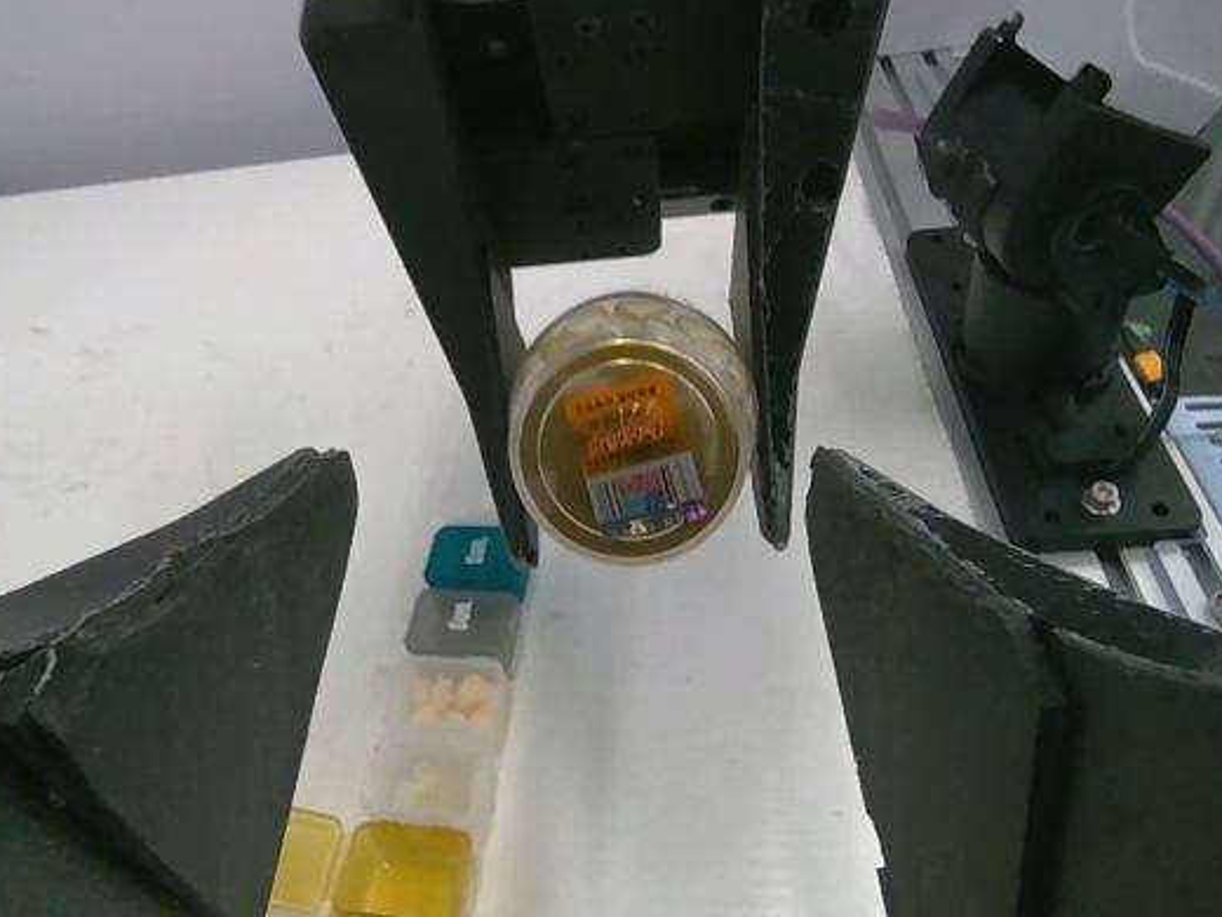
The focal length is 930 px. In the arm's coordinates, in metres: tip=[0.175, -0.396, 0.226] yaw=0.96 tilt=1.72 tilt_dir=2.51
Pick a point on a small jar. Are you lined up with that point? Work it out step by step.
Small jar: pixel (633, 393)
Where the gripper would land if it went straight down: (580, 494)
Offset right in the image ≈ 0.011 m
Offset up in the image ≈ 0.011 m
Image right, in the arm's axes = (cos(yaw), sin(yaw)) = (cos(0.96), sin(0.96)) = (0.574, 0.819)
Image up, in the arm's axes = (-sin(yaw), cos(yaw)) = (-0.819, 0.574)
Move = offset right × image right + offset up × image up = 0.011 × (0.574, 0.819) + 0.011 × (-0.819, 0.574) = (-0.003, 0.015) m
Target = tip + move = (0.175, -0.396) + (-0.003, 0.015) = (0.172, -0.381) m
Distance to move = √((-0.003)² + 0.015²) = 0.015 m
Lined up (within 0.02 m)? 0.015 < 0.02, so yes
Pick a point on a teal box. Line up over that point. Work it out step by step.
Teal box: pixel (471, 558)
Where the gripper would land if it went straight down: (580, 494)
Offset right in the image ≈ -0.071 m
Offset up in the image ≈ 0.117 m (measured parallel to the ground, though from here the point appears below the landing spot)
Image right, in the arm's axes = (cos(yaw), sin(yaw)) = (cos(0.96), sin(0.96)) = (0.574, 0.819)
Image up, in the arm's axes = (-sin(yaw), cos(yaw)) = (-0.819, 0.574)
Move = offset right × image right + offset up × image up = -0.071 × (0.574, 0.819) + 0.117 × (-0.819, 0.574) = (-0.137, 0.009) m
Target = tip + move = (0.175, -0.396) + (-0.137, 0.009) = (0.038, -0.387) m
Distance to move = √((-0.137)² + 0.009²) = 0.137 m
Already lined up (within 0.02 m)? 0.137 ≥ 0.02, so no
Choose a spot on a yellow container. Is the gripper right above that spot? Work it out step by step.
Yellow container: pixel (403, 871)
Where the gripper would land if it went straight down: (580, 494)
Offset right in the image ≈ -0.084 m
Offset up in the image ≈ 0.007 m (measured parallel to the ground, though from here the point appears below the landing spot)
Image right, in the arm's axes = (cos(yaw), sin(yaw)) = (cos(0.96), sin(0.96)) = (0.574, 0.819)
Image up, in the arm's axes = (-sin(yaw), cos(yaw)) = (-0.819, 0.574)
Move = offset right × image right + offset up × image up = -0.084 × (0.574, 0.819) + 0.007 × (-0.819, 0.574) = (-0.054, -0.065) m
Target = tip + move = (0.175, -0.396) + (-0.054, -0.065) = (0.121, -0.461) m
Distance to move = √((-0.054)² + (-0.065)²) = 0.085 m
Lined up (within 0.02 m)? 0.085 ≥ 0.02, so no
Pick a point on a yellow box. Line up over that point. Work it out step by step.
Yellow box: pixel (316, 835)
Where the gripper would land if it went straight down: (580, 494)
Offset right in the image ≈ -0.114 m
Offset up in the image ≈ 0.018 m (measured parallel to the ground, though from here the point appears below the landing spot)
Image right, in the arm's axes = (cos(yaw), sin(yaw)) = (cos(0.96), sin(0.96)) = (0.574, 0.819)
Image up, in the arm's axes = (-sin(yaw), cos(yaw)) = (-0.819, 0.574)
Move = offset right × image right + offset up × image up = -0.114 × (0.574, 0.819) + 0.018 × (-0.819, 0.574) = (-0.080, -0.083) m
Target = tip + move = (0.175, -0.396) + (-0.080, -0.083) = (0.095, -0.479) m
Distance to move = √((-0.080)² + (-0.083)²) = 0.115 m
Already lined up (within 0.02 m)? 0.115 ≥ 0.02, so no
